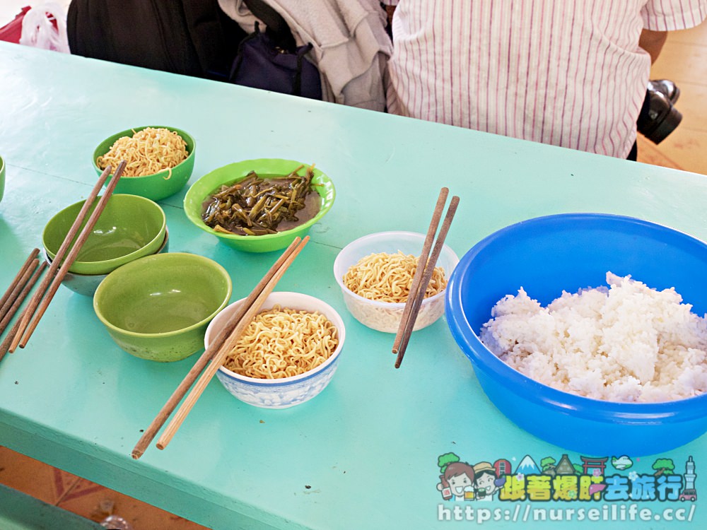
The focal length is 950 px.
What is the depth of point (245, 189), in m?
0.989
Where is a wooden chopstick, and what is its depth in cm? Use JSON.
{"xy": [208, 356], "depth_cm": 76.2}
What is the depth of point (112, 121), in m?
1.216
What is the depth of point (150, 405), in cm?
80.9
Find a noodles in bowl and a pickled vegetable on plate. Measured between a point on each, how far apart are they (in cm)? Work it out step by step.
Noodles in bowl: pixel (282, 351), depth ≈ 79.4 cm
Pickled vegetable on plate: pixel (262, 203), depth ≈ 96.2 cm
Offset across the image ≈ 13.8 cm
Depth offset = 96.2 - 79.4 = 16.8 cm
Straight-line distance = √(offset across the image² + depth offset²) = √(13.8² + 16.8²) = 21.7 cm
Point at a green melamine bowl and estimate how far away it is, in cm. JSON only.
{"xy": [240, 174], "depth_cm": 101.7}
